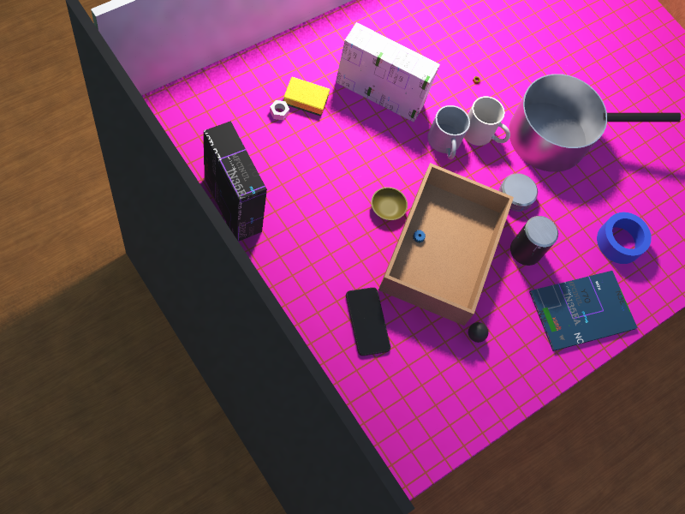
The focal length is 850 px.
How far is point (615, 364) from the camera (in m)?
2.723
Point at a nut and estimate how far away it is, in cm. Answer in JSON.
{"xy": [280, 105], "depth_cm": 197.2}
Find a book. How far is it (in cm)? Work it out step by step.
Pixel: (582, 310)
Edges: (575, 279), (591, 340)
Apparent span = sqrt((591 - 575)**2 + (340 - 279)**2) = 63 px
Actual span ~ 14.2 cm
Distance from the camera = focal length * actual span / apparent span = 850 * 14.2 / 63 = 191.6 cm
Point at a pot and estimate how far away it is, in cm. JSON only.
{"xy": [564, 122], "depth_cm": 207.1}
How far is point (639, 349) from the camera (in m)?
2.756
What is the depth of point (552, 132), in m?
2.054
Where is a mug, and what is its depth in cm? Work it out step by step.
Pixel: (488, 115)
Edges: (482, 96), (488, 142)
Apparent span = sqrt((488 - 482)**2 + (142 - 96)**2) = 46 px
Actual span ~ 10.7 cm
Distance from the camera = focal length * actual span / apparent span = 850 * 10.7 / 46 = 197.7 cm
